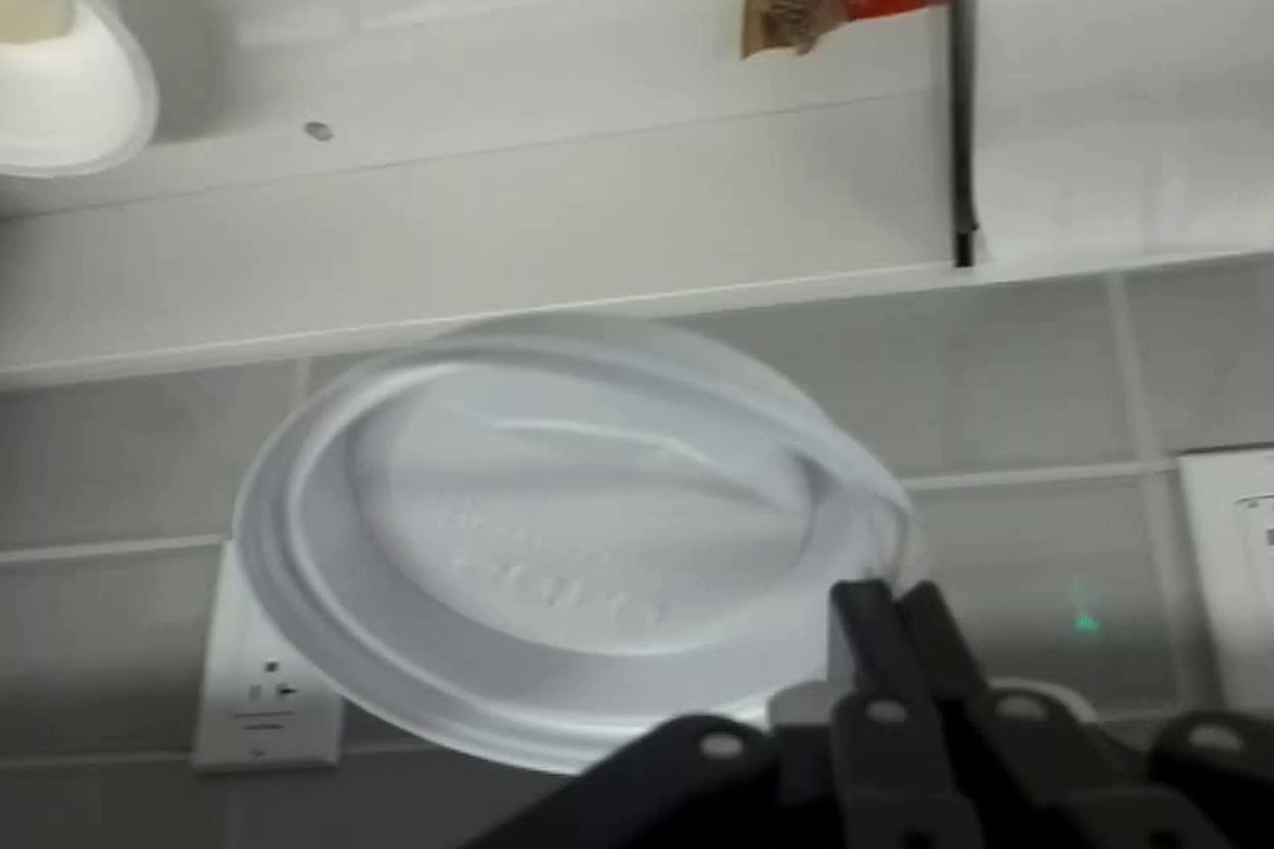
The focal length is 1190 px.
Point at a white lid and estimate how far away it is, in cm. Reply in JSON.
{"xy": [573, 516], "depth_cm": 19.0}
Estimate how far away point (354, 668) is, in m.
0.20
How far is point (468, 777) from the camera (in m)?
0.51
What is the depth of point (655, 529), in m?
0.19
